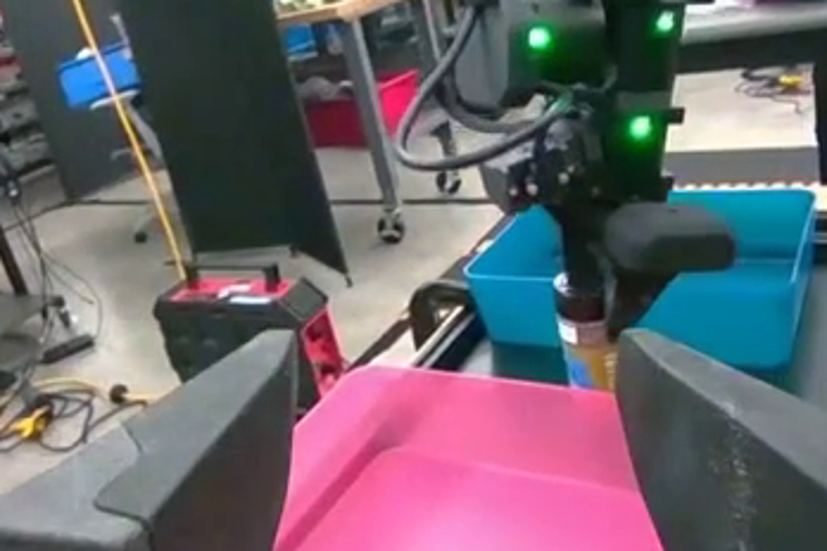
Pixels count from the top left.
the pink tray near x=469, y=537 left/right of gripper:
Right
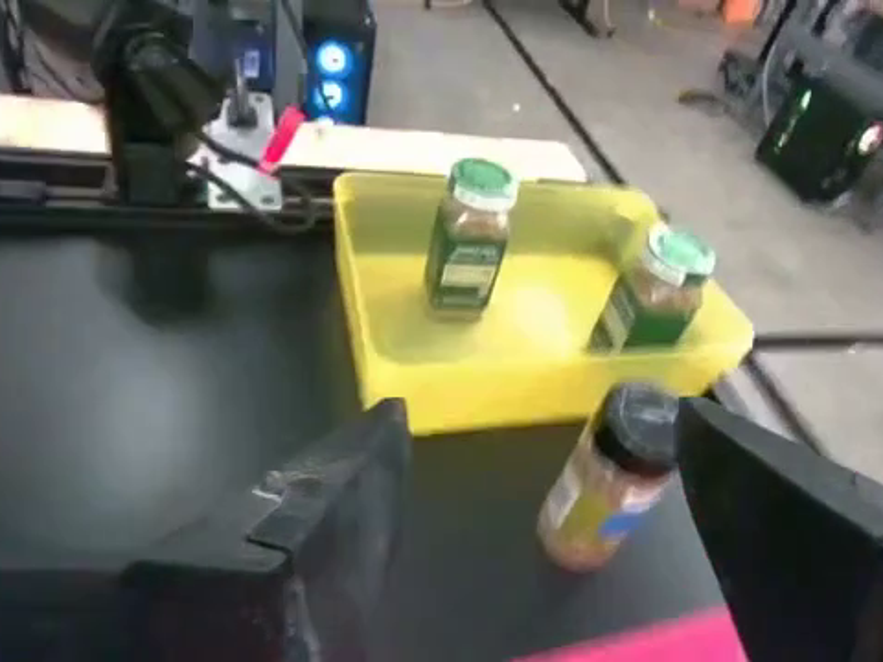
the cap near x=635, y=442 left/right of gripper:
Right
